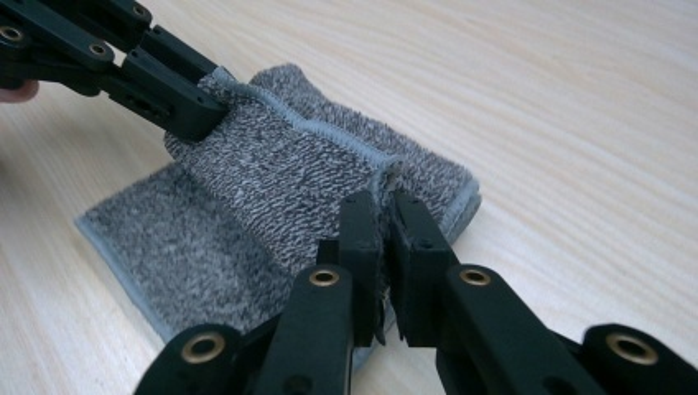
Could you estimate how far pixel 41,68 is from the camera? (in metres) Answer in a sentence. The estimated depth of pixel 41,68 from the camera is 0.116 metres.
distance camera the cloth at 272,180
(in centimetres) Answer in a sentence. The cloth at 272,180 appears at a camera distance of 11.3 centimetres.
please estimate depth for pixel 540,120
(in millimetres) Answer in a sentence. Measured from the camera, pixel 540,120 is 216 millimetres away.
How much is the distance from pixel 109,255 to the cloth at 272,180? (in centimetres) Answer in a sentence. The straight-line distance between pixel 109,255 and the cloth at 272,180 is 9.9 centimetres.
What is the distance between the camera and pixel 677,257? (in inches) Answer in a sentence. Relative to the camera, pixel 677,257 sits at a depth of 6.4 inches.
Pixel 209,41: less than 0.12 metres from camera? no
